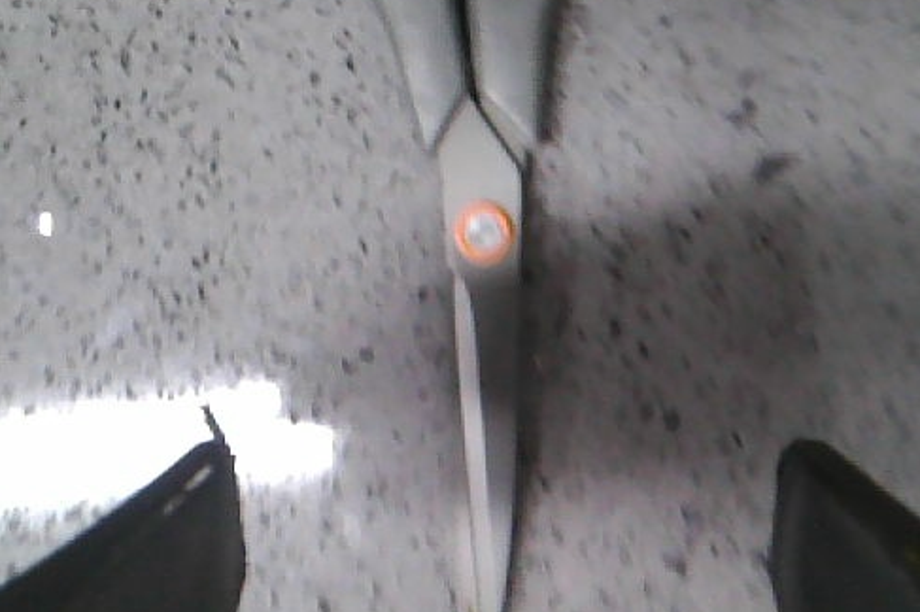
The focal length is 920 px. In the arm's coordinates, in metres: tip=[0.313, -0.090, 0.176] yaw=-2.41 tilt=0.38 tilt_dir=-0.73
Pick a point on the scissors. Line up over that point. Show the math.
Scissors: at (471, 42)
Spot straight below the gripper: (535, 420)
Error right in the picture ≈ -0.010 m
Error up in the picture ≈ 0.073 m
Picture right, in the arm's axes = (cos(yaw), sin(yaw)) = (cos(-2.41), sin(-2.41)) = (-0.744, -0.668)
Picture up, in the arm's axes = (-sin(yaw), cos(yaw)) = (0.668, -0.744)
Move = error right × picture right + error up × picture up = -0.010 × (-0.744, -0.668) + 0.073 × (0.668, -0.744) = (0.056, -0.048) m
Target = tip + move = (0.313, -0.090) + (0.056, -0.048) = (0.369, -0.138) m
Distance to move = √(0.056² + (-0.048)²) = 0.074 m
Lined up to begin with (within 0.02 m)? 0.074 ≥ 0.02, so no
